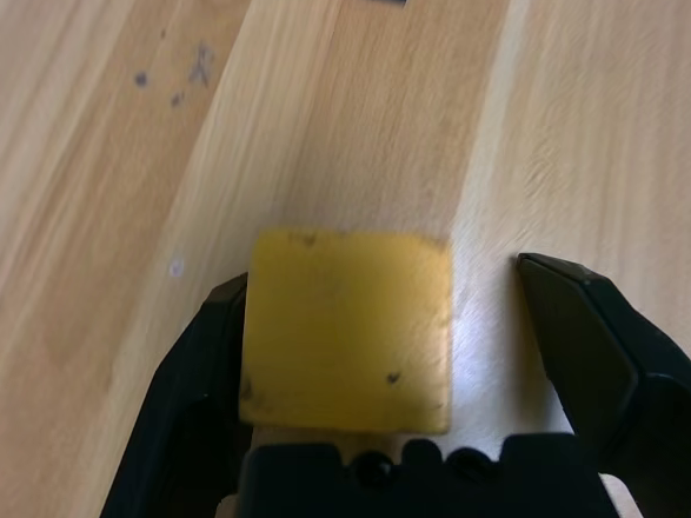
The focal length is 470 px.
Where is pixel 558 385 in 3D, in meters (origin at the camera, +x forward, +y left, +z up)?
(0.102, -0.046, -0.028)

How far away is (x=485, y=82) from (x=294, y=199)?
6.7 cm

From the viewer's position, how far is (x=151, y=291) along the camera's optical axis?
0.130 meters

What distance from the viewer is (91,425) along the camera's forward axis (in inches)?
4.82

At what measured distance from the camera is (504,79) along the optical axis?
0.141 m

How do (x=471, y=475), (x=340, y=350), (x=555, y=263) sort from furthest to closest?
(x=555, y=263)
(x=340, y=350)
(x=471, y=475)

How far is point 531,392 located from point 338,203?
73mm

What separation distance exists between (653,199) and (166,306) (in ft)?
0.459

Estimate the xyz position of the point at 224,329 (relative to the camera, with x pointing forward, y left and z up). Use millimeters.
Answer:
(89, 23, -13)

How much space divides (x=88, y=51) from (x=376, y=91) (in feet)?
0.306

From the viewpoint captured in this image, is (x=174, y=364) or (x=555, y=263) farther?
(x=555, y=263)

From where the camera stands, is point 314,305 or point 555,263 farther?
point 555,263

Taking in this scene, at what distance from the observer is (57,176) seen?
13.8cm

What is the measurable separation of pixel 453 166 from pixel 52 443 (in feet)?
0.441

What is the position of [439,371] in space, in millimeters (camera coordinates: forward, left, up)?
(83, -17, -20)

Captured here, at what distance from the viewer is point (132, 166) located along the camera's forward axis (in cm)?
13.8

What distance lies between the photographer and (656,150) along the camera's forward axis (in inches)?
5.30

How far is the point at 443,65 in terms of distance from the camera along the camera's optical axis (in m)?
0.142

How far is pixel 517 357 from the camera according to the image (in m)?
0.124

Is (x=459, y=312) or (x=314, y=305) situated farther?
(x=459, y=312)

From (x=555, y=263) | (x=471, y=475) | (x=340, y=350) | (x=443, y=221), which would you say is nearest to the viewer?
(x=471, y=475)

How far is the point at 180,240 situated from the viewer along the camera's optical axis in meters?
0.133
